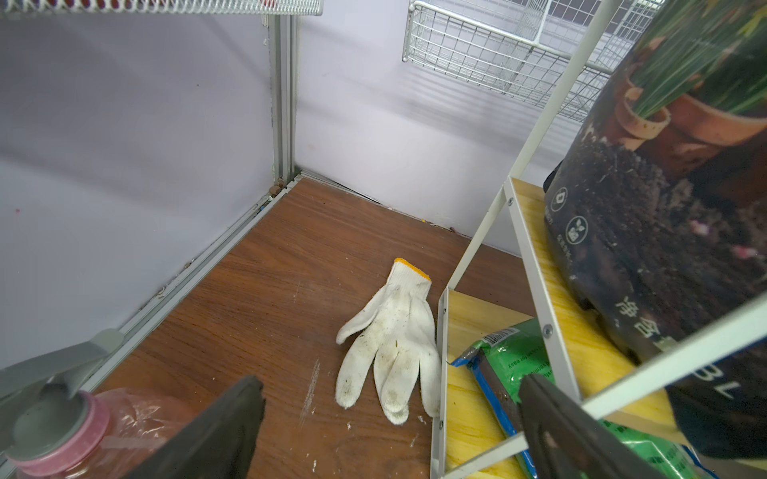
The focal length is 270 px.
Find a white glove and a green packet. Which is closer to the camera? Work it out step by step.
White glove: at (398, 338), depth ≈ 32.6 cm
Green packet: at (507, 356), depth ≈ 25.5 cm
Compare the depths: 25.5 < 32.6
Closer to the camera: green packet
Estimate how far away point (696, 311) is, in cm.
10.7
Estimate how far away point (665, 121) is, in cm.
12.4
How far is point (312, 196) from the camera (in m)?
0.51
